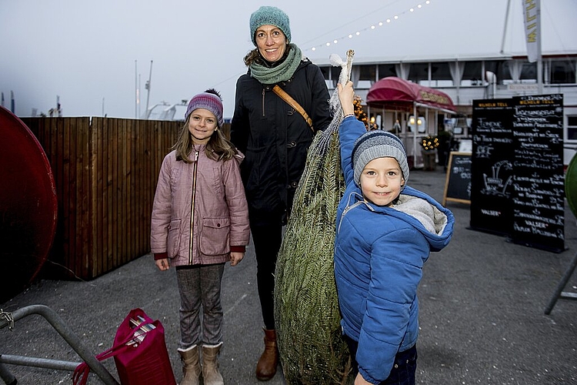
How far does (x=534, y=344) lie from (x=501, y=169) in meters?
3.97

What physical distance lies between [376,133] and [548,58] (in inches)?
942

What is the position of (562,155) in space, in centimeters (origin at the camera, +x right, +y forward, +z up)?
(350, 542, 48)

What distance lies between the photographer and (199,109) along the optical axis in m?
2.39

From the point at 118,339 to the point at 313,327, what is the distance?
0.98 meters

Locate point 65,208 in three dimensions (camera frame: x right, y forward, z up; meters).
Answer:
(-2.24, 4.26, -0.16)

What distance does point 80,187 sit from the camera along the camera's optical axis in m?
4.23

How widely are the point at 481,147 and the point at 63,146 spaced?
5.83m

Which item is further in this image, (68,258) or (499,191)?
(499,191)

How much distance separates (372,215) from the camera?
1.50 meters

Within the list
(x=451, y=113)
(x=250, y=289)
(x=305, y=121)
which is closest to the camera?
(x=305, y=121)

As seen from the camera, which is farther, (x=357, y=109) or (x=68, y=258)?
(x=68, y=258)

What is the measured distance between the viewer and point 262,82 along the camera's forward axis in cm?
227

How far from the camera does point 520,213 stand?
5812mm

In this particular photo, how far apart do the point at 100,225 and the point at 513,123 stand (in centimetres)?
557

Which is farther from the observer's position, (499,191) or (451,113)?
(451,113)

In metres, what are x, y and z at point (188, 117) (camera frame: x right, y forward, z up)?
(-0.58, 2.44, 0.43)

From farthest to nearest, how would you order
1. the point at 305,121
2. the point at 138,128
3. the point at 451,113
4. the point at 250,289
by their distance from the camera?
1. the point at 451,113
2. the point at 138,128
3. the point at 250,289
4. the point at 305,121

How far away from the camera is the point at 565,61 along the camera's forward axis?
21.0 metres

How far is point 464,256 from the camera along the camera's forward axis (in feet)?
17.4

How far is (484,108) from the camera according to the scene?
6.67 meters

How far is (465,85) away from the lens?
22562mm

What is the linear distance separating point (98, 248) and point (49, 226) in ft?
8.84
